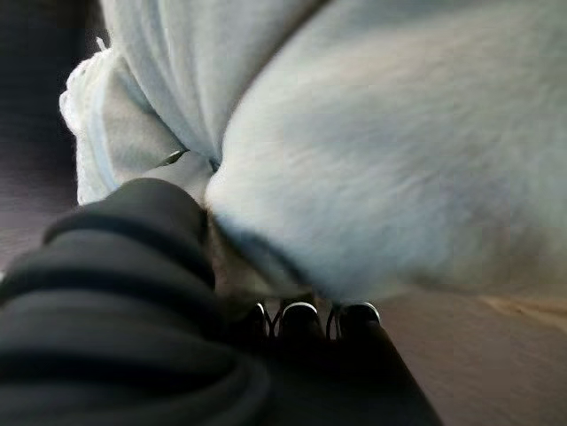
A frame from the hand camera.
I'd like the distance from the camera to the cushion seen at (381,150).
0.055 meters

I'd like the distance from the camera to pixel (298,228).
0.066 meters

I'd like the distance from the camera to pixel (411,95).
0.050 meters

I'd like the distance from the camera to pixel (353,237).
0.061 meters

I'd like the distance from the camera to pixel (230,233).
0.076 meters

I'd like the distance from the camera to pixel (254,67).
0.067 meters

